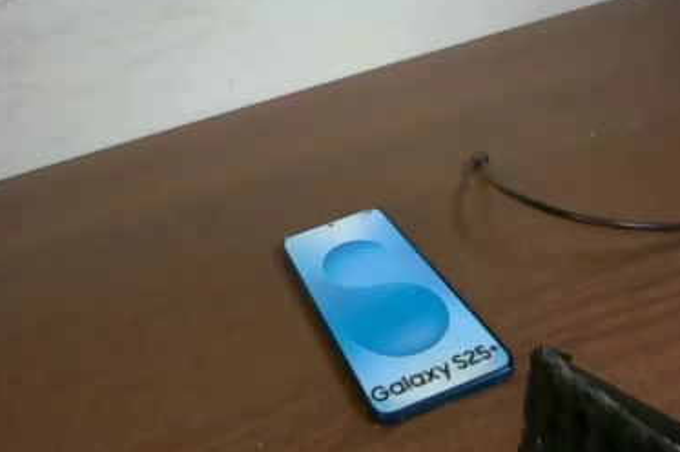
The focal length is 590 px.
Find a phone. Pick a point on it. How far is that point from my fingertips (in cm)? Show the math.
Where the fingertips would meet: at (250, 383), depth ≈ 9.5 cm
Phone: at (423, 352), depth ≈ 30.1 cm
Forward = object depth - fingertip depth = 30.1 - 9.5 = 20.6 cm
Right of the fingertips ≈ 8.6 cm
Down from the fingertips ≈ 5.7 cm
Straight-line distance = √(forward² + right² + down²) = √(20.6² + 8.6² + 5.7²) = 23.0 cm
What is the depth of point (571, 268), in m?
0.340
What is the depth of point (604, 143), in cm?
44.4
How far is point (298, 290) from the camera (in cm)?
37.1
